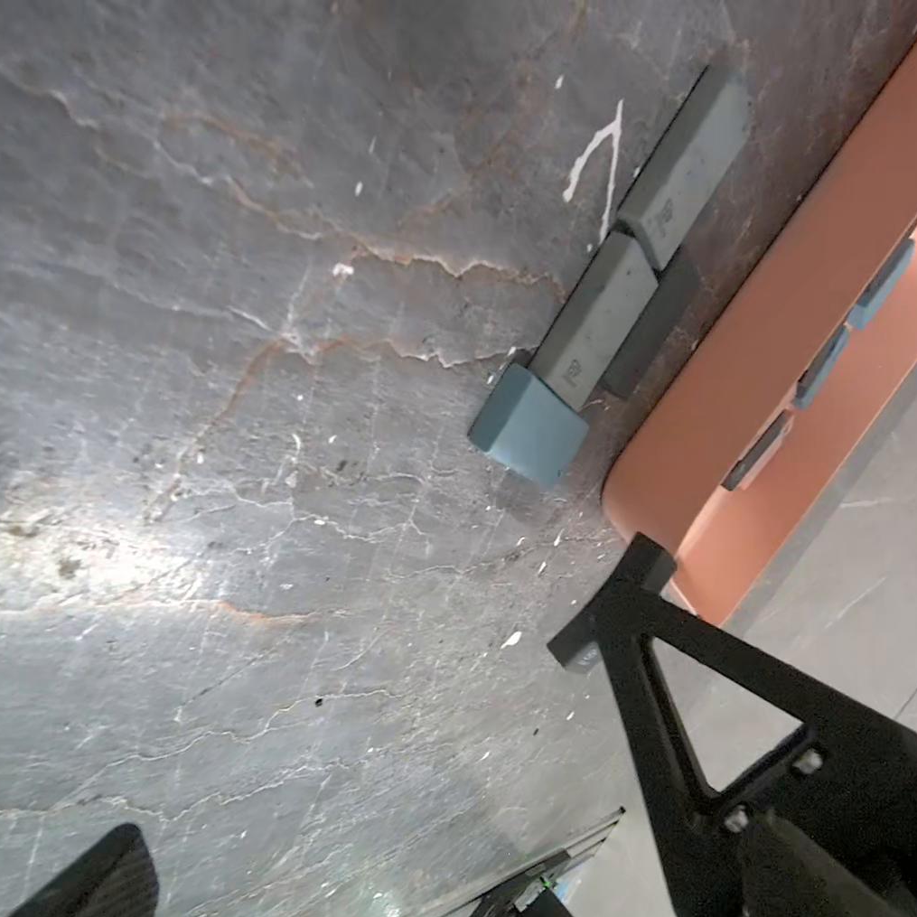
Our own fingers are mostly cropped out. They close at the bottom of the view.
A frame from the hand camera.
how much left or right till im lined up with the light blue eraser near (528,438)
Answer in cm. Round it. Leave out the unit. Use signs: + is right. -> 2
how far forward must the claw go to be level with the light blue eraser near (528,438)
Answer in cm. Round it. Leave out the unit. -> 11
